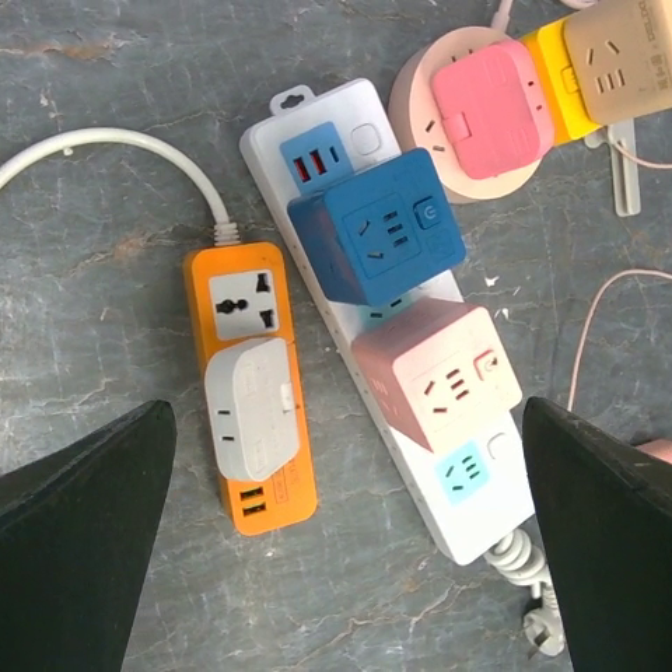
Suppose I flip the picture like a mirror. Where does the pink adapter at pixel (433, 360) land relative to the white adapter at pixel (247, 374): right or left?
A. right
B. left
B
Which side of the white adapter at pixel (247, 374), right or left from the camera's view, can a gripper come in from sideways with no risk of bumping the pink adapter at pixel (433, 360)?
A. left
B. right
A
